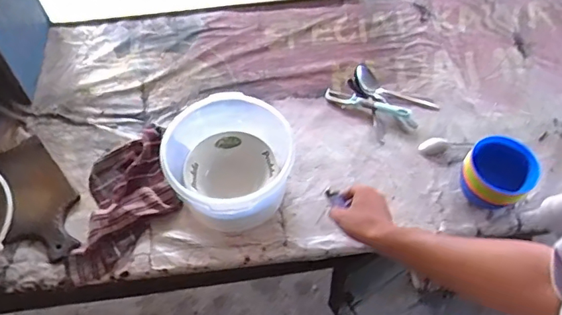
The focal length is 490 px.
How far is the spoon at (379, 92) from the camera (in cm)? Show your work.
Opposite edges: (357, 65), (438, 110)
Real span across the view ≈ 19.0 cm
Apparent span = √((438 - 357)² + (110 - 65)²) = 93 px
Distance = focal length · real span / apparent span = 490 · 19.0 / 93 = 100.1 cm
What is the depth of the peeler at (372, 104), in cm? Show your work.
Opposite edges: (324, 94), (411, 113)
Real span across the view ≈ 18.2 cm
Apparent span = √((411 - 324)² + (113 - 94)²) = 89 px
Distance = focal length · real span / apparent span = 490 · 18.2 / 89 = 100.2 cm
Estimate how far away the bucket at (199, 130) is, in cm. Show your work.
Opposite edges: (226, 91), (226, 231)
Real span across the view ≈ 24.3 cm
Apparent span = 231 - 91 = 140 px
Distance = focal length · real span / apparent span = 490 · 24.3 / 140 = 85.0 cm
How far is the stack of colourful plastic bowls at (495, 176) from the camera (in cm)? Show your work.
Opposite edges: (460, 172), (541, 172)
Real span across the view ≈ 13.9 cm
Apparent span = 541 - 460 = 81 px
Distance = focal length · real span / apparent span = 490 · 13.9 / 81 = 84.1 cm
